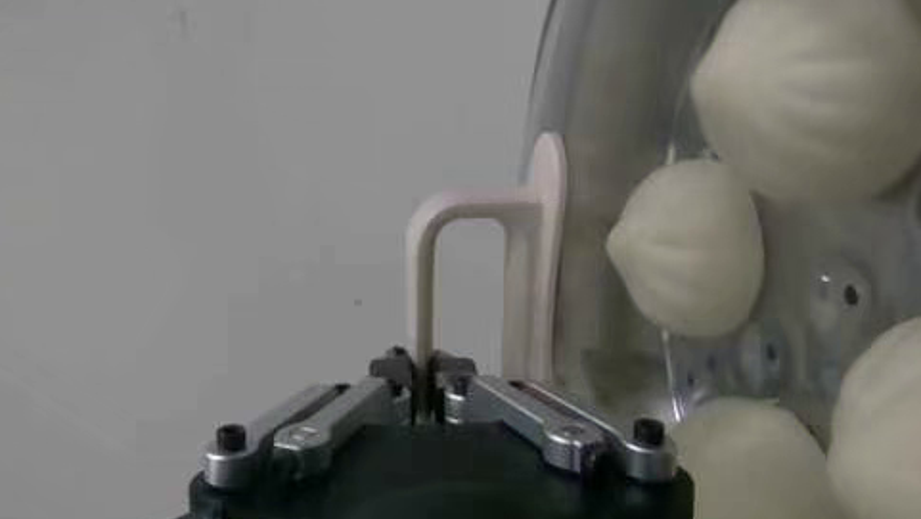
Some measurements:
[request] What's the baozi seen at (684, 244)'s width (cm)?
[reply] 5.7 centimetres
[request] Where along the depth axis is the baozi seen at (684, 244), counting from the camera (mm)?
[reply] 252 millimetres
